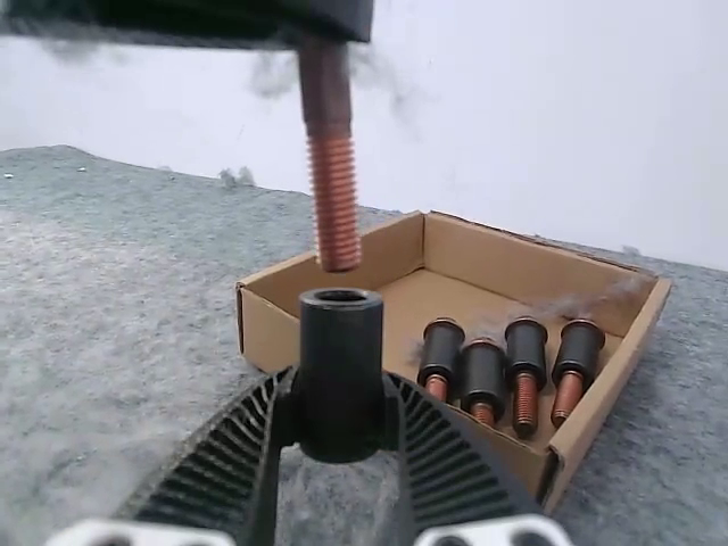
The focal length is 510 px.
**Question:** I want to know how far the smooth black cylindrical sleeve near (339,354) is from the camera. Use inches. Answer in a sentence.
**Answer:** The distance between the lens and the smooth black cylindrical sleeve near (339,354) is 4.3 inches.

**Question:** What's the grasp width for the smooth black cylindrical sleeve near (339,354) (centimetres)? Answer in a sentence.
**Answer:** Width-wise, the smooth black cylindrical sleeve near (339,354) comes in at 1.9 centimetres.

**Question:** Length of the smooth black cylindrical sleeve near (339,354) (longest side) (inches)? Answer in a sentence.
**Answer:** In the real world, the longest dimension of the smooth black cylindrical sleeve near (339,354) is about 1.5 inches.

